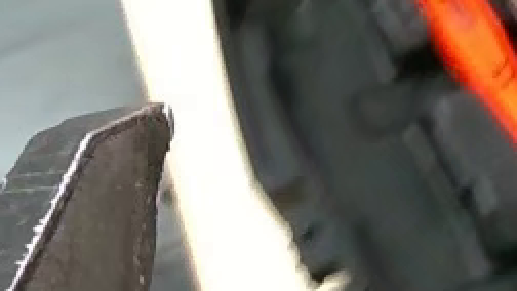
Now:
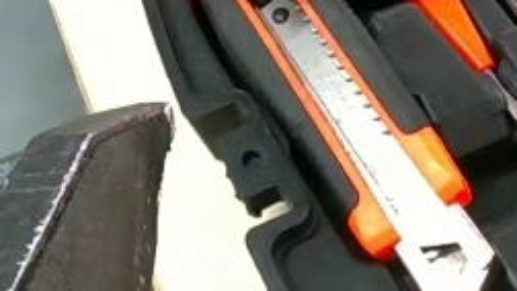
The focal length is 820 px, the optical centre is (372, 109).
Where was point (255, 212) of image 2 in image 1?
[314, 283]
